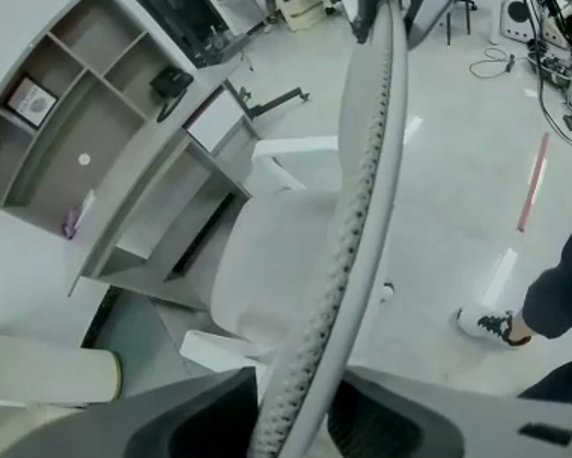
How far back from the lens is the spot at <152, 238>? Somewhere near 114.1 cm.
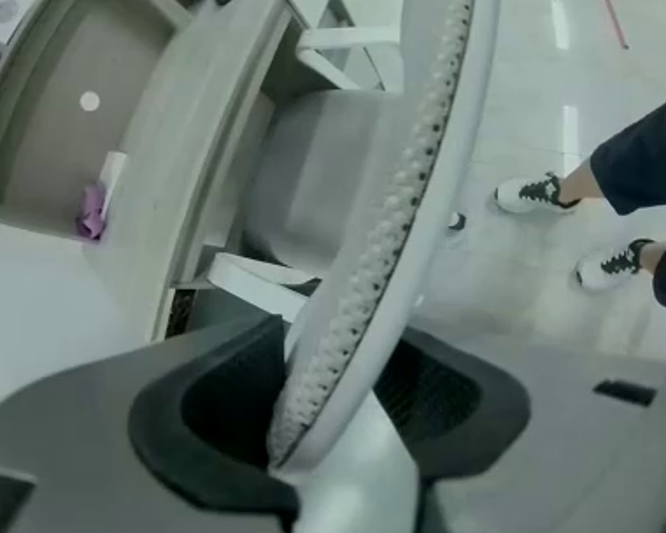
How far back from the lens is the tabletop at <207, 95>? Somewhere near 36.3 cm.
